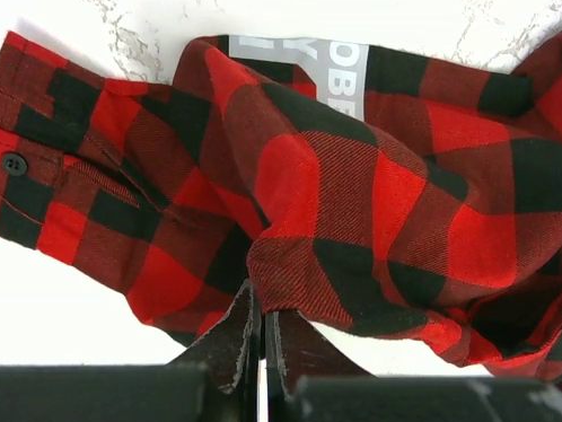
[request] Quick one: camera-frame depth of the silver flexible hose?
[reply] No silver flexible hose in view
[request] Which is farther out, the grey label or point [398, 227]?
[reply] The grey label
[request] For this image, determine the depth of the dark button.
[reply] 8.3 inches
